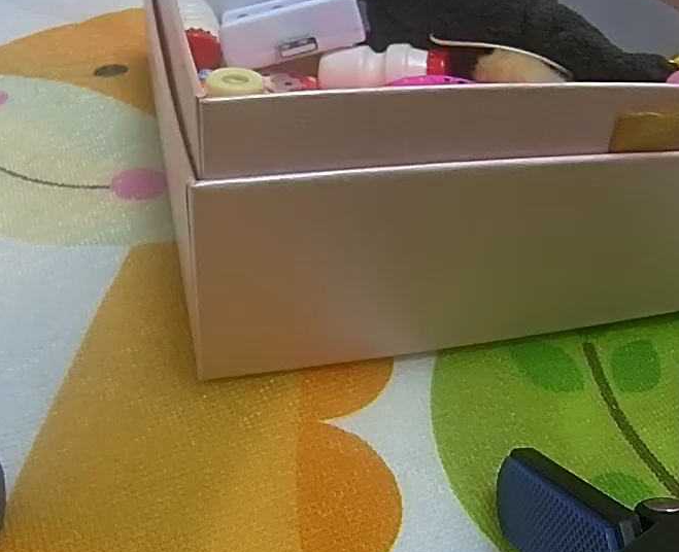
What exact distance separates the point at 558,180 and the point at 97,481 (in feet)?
0.374

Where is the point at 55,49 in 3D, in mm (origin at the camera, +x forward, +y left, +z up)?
(316, 125, 101)

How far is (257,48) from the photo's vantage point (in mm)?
249

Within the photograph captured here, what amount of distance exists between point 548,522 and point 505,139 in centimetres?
7.6

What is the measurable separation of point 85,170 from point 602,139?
158 millimetres

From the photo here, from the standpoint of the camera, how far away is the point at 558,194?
0.532ft

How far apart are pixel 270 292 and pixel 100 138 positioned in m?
0.128

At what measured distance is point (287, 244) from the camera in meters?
0.152

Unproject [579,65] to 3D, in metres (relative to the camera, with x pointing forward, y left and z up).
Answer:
(0.240, -0.080, 0.069)

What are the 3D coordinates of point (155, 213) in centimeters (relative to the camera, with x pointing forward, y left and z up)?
(21.8, 5.3, 1.8)

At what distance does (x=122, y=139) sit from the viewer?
0.253 metres

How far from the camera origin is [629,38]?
11.10 inches

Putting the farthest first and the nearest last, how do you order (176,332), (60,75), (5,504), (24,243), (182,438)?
(60,75), (24,243), (176,332), (182,438), (5,504)

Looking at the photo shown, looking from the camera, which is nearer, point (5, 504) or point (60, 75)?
point (5, 504)

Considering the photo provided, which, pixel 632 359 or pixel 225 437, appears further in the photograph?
pixel 632 359

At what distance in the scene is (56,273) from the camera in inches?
7.66

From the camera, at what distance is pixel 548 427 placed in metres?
0.168

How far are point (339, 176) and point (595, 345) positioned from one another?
8.8cm

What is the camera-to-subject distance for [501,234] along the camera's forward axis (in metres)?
0.165

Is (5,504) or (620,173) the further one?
(620,173)

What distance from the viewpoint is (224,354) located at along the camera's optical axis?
0.165m

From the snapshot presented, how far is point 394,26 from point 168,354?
0.471ft

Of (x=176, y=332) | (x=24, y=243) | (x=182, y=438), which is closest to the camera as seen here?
(x=182, y=438)
